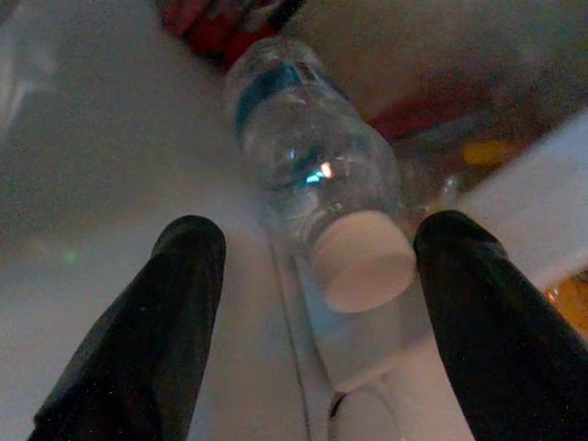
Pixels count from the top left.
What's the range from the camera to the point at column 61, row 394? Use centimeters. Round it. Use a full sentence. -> From where the picture was taken, the point at column 61, row 394 is about 5 centimeters away.
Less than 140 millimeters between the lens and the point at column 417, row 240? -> Yes.
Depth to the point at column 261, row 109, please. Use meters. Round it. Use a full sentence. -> Seen from the camera, the point at column 261, row 109 lies at a depth of 0.14 meters.
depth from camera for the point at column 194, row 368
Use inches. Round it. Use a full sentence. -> The point at column 194, row 368 is at a depth of 3 inches.
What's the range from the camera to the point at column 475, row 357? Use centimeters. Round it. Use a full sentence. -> The z-distance from the camera to the point at column 475, row 357 is 7 centimeters.
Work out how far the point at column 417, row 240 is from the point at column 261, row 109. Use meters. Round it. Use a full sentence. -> The point at column 261, row 109 lies at a distance from the point at column 417, row 240 of about 0.08 meters.
